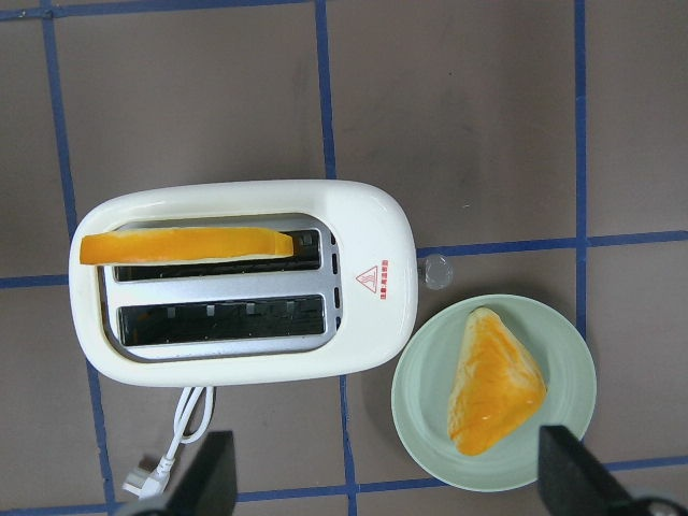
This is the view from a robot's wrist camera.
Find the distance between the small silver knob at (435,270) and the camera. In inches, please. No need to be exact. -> 13 in or so.
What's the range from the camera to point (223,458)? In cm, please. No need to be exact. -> It's 13 cm away.
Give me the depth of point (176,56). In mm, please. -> 448 mm.
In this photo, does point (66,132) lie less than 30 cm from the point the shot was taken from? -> no
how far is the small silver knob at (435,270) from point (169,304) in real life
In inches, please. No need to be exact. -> The distance is about 7 in.
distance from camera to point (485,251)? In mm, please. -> Point (485,251) sits about 483 mm away.
